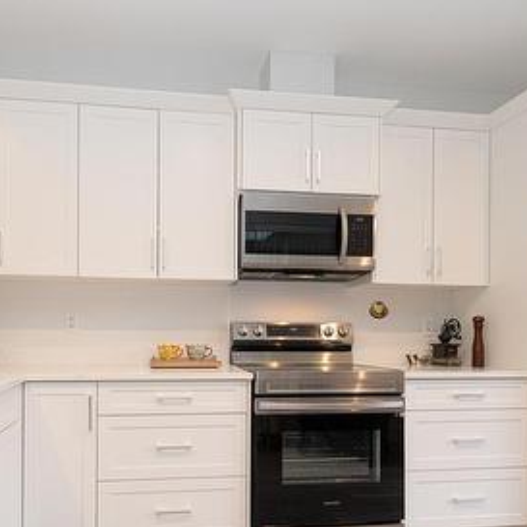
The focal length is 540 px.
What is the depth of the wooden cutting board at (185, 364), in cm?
289.6
